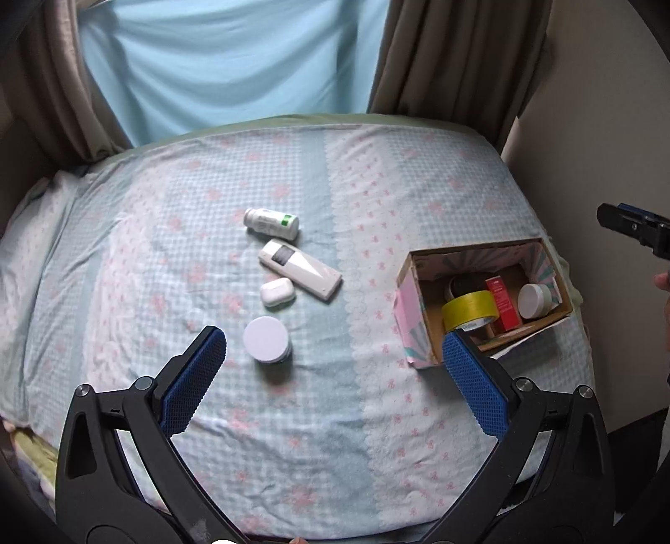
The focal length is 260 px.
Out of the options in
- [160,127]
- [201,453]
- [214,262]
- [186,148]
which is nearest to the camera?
[201,453]

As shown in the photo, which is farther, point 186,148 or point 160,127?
point 160,127

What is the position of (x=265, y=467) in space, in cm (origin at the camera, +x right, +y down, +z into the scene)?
(-10.8, 33.0, 29.2)

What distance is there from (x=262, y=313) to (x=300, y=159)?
0.41 metres

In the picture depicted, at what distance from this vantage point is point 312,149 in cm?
65.8

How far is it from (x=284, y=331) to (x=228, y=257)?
8.39 inches

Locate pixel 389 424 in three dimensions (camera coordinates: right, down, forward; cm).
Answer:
(8.7, 26.4, 33.7)

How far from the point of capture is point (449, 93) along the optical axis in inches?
29.01

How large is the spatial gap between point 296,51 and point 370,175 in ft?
2.07

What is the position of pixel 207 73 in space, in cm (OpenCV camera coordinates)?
(-50.3, -73.1, 73.1)

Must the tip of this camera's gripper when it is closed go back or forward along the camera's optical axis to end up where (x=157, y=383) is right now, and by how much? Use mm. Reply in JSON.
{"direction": "back", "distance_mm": 68}

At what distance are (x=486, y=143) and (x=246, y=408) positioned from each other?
1.02 m

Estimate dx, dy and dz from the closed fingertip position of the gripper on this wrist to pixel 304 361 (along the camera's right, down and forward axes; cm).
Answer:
(-4.9, 13.4, 26.3)

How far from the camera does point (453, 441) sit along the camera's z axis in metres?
0.31

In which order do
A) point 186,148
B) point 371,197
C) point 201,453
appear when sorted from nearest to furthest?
point 201,453, point 371,197, point 186,148

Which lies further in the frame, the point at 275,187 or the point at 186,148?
the point at 186,148

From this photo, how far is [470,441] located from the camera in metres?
0.30

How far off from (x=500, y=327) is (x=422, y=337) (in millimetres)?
187

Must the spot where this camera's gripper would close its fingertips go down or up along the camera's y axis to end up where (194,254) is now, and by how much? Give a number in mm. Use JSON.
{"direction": "up", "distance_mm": 42}

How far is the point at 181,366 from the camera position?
0.242 ft

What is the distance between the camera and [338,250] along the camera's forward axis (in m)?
0.50

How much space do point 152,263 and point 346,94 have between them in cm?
94.8

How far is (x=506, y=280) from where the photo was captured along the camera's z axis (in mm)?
459

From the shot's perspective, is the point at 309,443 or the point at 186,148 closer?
the point at 309,443

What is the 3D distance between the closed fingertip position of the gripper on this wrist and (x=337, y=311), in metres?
0.32

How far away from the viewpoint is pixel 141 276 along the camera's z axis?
1.497ft

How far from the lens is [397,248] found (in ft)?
1.67
